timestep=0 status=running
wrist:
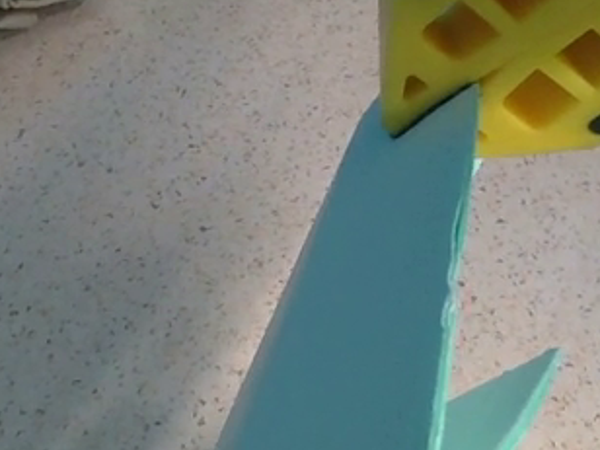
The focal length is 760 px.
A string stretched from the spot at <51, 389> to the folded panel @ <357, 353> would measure thirty centimetres.
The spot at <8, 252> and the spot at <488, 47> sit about thirty-three centimetres from each other.
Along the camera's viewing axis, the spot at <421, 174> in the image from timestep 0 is thirteen centimetres out.
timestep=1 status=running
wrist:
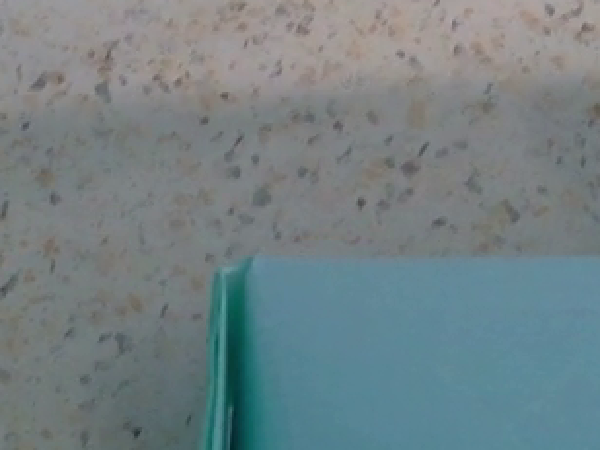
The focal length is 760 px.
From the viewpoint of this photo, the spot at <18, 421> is twelve centimetres away.
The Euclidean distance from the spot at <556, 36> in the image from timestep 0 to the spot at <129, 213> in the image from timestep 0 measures thirty-two centimetres.
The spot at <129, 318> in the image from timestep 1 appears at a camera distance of thirteen centimetres.
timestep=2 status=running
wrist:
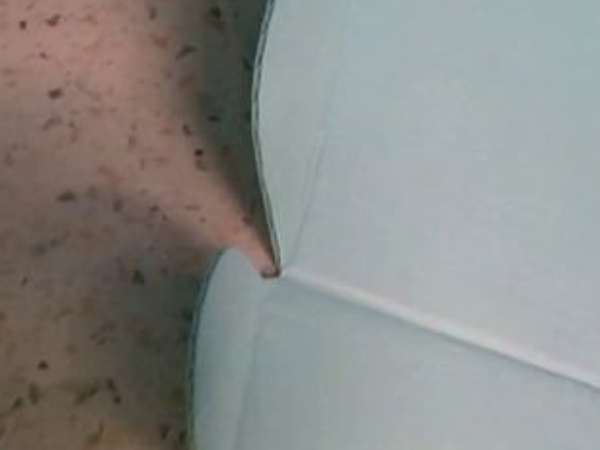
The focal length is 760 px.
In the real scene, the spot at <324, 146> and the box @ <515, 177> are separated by five centimetres, point to point.
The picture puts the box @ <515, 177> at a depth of seventeen centimetres.
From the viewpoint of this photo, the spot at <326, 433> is fourteen centimetres away.
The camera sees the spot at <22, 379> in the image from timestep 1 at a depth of thirteen centimetres.
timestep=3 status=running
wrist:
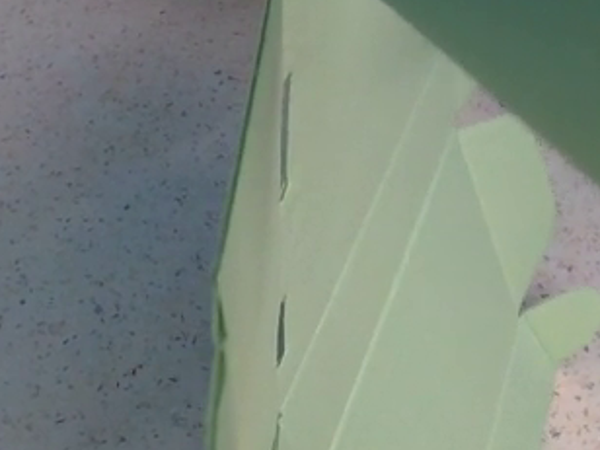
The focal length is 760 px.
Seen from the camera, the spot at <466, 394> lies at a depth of twenty-eight centimetres.
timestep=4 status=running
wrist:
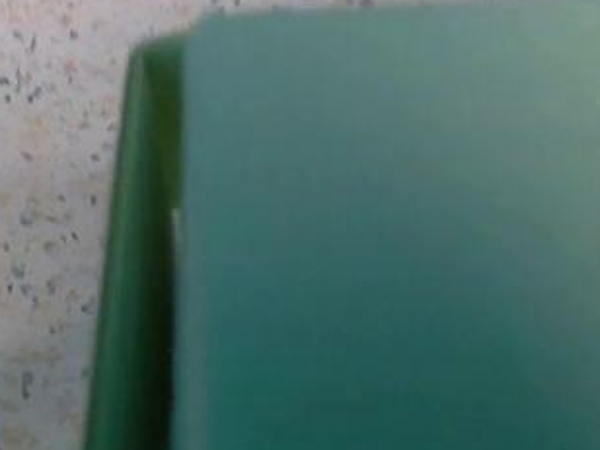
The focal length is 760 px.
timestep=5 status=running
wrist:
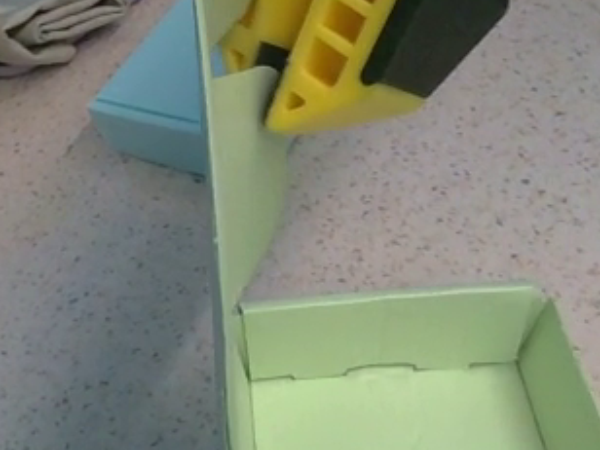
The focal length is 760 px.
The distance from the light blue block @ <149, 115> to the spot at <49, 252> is ten centimetres.
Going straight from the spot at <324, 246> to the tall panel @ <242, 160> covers twenty centimetres.
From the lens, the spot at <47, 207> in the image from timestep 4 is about fifteen centimetres away.
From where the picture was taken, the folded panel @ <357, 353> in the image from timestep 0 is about ten centimetres away.
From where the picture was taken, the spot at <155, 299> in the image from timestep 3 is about thirty-seven centimetres away.
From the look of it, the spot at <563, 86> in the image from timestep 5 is forty-three centimetres from the camera.
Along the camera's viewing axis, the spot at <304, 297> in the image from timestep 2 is fourteen centimetres out.
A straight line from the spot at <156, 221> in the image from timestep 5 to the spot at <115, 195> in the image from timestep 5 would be four centimetres long.
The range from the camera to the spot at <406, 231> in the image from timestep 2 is fifteen centimetres.
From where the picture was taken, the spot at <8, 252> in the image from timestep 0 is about forty centimetres away.
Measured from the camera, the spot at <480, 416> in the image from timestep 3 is twenty-nine centimetres away.
